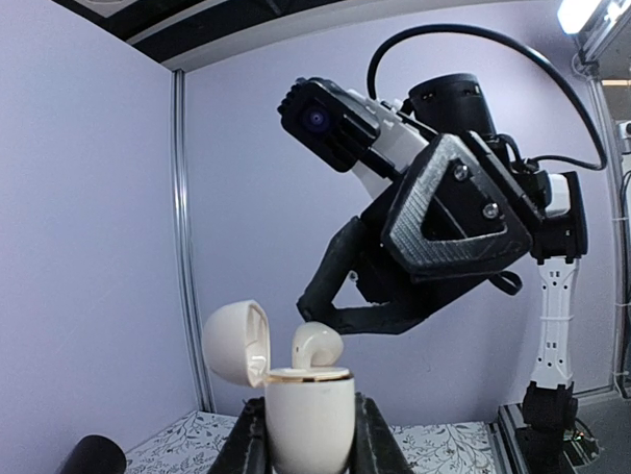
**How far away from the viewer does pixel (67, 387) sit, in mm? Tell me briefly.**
Relative to the camera, pixel (67, 387) sits at a depth of 493 mm.

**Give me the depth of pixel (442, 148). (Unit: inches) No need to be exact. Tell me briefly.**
From where the picture was taken, pixel (442, 148) is about 6 in away.

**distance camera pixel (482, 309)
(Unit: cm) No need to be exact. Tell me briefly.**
From where the picture was taken, pixel (482, 309) is about 67 cm away.

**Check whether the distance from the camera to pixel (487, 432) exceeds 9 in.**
Yes

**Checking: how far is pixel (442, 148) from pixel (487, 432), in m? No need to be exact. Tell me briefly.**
The 3D distance between pixel (442, 148) and pixel (487, 432) comes to 0.66 m.

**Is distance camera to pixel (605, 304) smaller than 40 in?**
Yes

